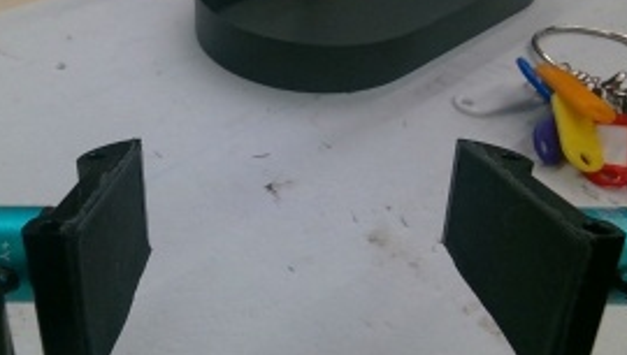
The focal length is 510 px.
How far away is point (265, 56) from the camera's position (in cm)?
27.0

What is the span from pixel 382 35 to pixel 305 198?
16.0 cm

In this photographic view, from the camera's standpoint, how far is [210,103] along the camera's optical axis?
0.879ft

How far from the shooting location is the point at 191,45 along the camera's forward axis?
310 millimetres

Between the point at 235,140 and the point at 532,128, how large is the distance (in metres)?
0.156

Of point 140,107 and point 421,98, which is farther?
point 421,98

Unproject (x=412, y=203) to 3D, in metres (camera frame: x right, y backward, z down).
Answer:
(0.043, -0.229, 0.011)

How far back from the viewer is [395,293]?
0.638ft

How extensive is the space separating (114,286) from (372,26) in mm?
297

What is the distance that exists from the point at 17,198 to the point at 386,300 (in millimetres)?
160

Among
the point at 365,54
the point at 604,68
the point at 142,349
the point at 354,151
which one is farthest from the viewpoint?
the point at 604,68

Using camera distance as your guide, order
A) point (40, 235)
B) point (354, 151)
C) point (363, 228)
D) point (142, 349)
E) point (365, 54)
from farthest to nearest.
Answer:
point (365, 54)
point (354, 151)
point (363, 228)
point (142, 349)
point (40, 235)

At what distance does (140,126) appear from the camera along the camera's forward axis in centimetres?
24.9

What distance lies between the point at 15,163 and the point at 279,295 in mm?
140

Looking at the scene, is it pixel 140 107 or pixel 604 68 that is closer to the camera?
pixel 140 107

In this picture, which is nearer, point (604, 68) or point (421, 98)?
point (421, 98)

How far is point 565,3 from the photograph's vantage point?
0.398 m

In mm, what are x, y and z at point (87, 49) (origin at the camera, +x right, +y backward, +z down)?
(-140, -295, -79)

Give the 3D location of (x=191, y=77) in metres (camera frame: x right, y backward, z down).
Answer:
(-0.070, -0.283, -0.057)

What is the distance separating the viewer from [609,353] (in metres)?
0.187

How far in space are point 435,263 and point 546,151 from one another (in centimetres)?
9.1

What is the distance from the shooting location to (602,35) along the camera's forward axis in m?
0.363

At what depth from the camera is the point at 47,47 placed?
11.57 inches
